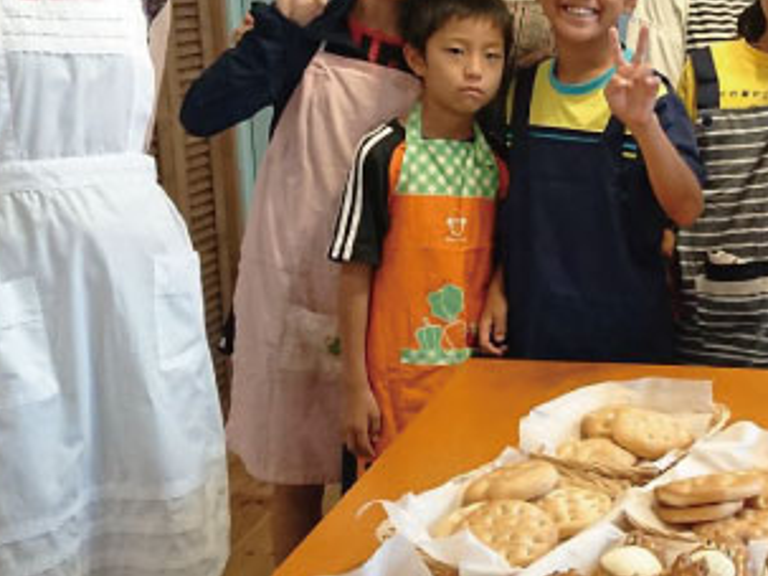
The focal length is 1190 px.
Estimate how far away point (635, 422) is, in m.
1.38
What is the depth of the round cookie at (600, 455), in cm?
130.4
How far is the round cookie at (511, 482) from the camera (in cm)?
121.6
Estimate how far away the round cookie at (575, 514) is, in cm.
117.6
